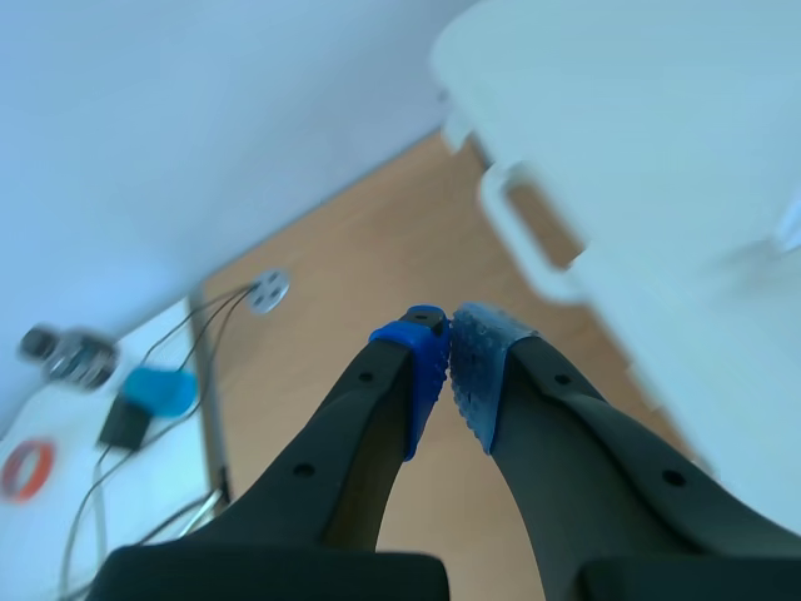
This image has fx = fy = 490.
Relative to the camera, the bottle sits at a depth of 0.574 m.
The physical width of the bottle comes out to 0.067 m.
